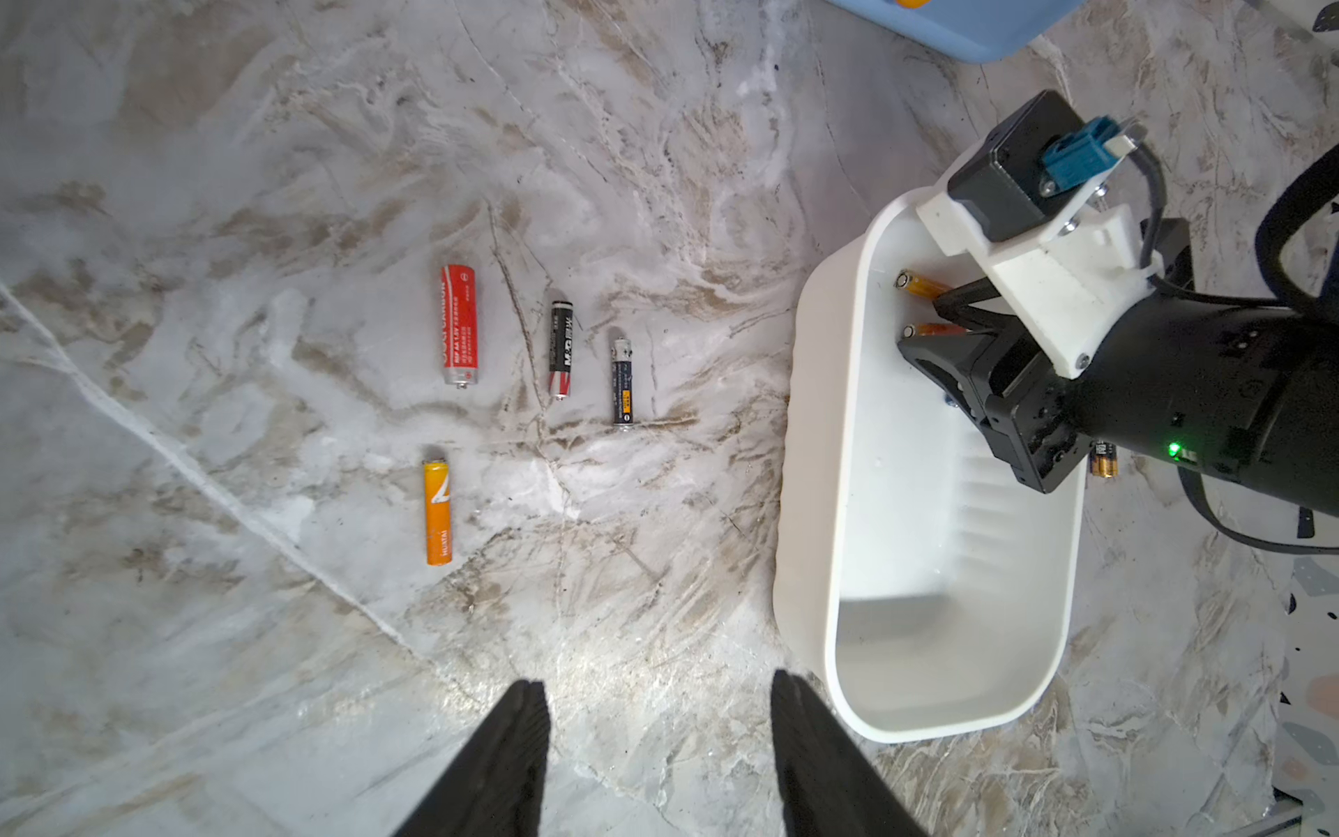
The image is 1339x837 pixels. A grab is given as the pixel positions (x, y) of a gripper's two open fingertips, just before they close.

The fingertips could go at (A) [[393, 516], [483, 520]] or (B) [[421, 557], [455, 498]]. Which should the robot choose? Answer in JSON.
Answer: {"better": "A", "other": "slips"}

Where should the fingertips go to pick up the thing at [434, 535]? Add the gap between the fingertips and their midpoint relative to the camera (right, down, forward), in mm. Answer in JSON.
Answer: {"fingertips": [[430, 417], [442, 601]], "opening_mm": 79, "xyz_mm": [-101, 31, 212]}

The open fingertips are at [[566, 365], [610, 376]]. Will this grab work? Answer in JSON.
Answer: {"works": false, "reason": "misses"}

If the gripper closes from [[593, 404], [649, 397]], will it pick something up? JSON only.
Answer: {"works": true}

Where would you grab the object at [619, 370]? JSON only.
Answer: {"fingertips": [[591, 385], [649, 382]]}

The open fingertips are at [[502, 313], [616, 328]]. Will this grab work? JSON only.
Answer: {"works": true}

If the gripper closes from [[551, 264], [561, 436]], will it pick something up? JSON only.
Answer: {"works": true}

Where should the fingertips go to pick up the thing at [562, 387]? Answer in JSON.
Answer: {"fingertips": [[557, 269], [559, 432]]}

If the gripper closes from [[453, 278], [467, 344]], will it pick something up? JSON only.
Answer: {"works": false, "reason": "too_narrow"}

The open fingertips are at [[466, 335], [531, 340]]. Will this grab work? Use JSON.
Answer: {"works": false, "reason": "finger_hits_object"}

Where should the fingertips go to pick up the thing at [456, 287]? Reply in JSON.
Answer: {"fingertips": [[417, 327], [502, 330]]}

